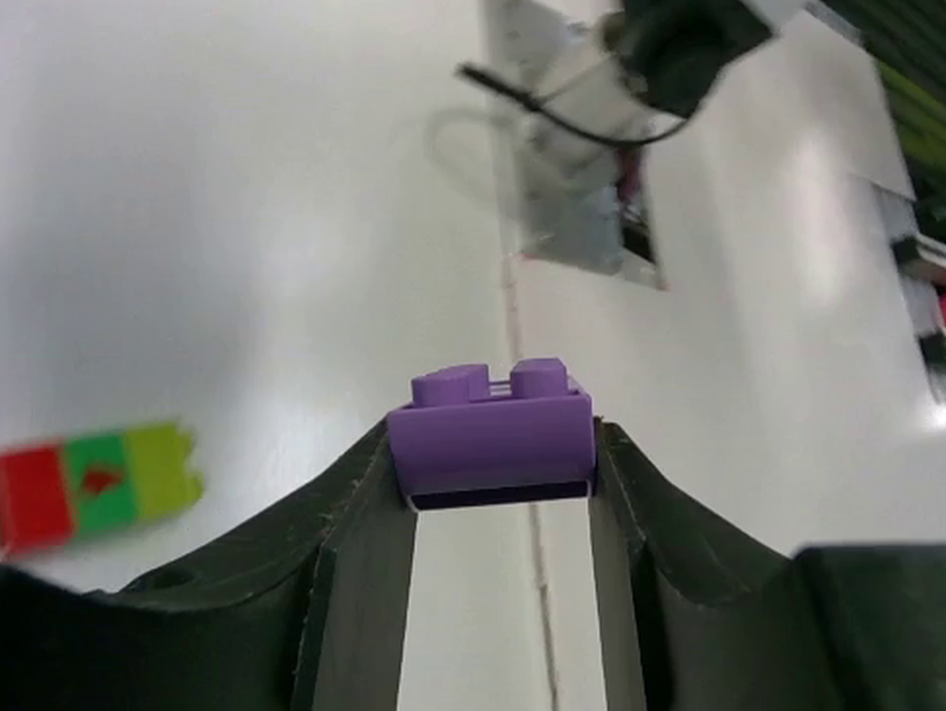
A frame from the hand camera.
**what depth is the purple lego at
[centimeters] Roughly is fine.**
12cm.

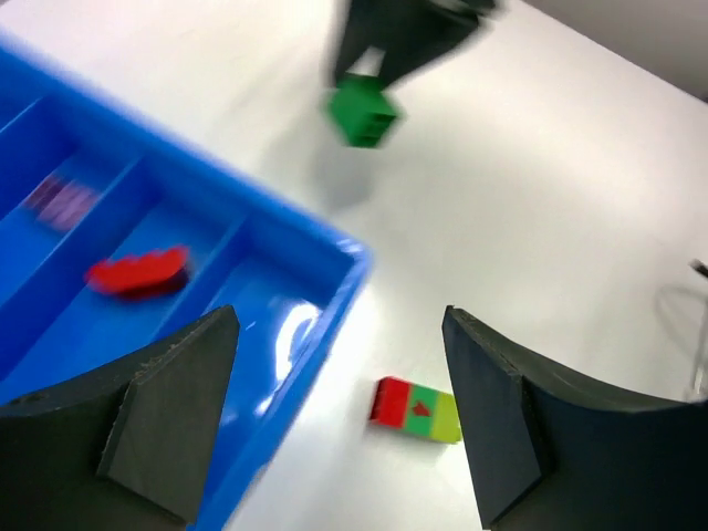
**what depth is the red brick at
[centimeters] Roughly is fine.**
29cm.

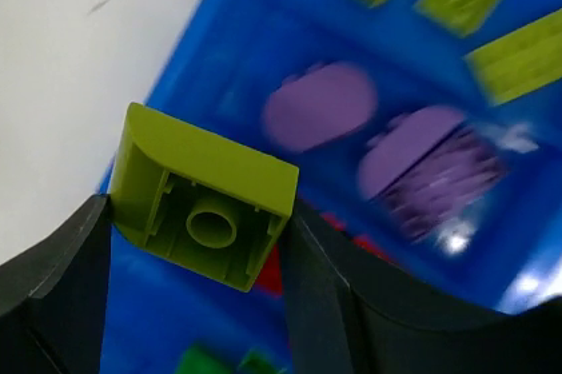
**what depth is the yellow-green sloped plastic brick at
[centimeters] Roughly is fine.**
14cm.

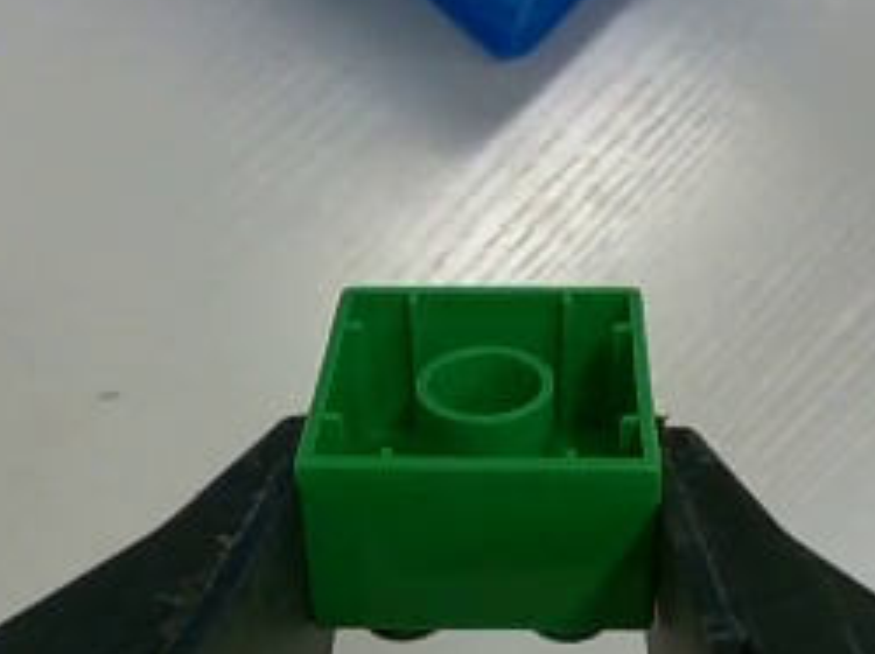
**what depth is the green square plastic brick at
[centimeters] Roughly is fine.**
13cm.

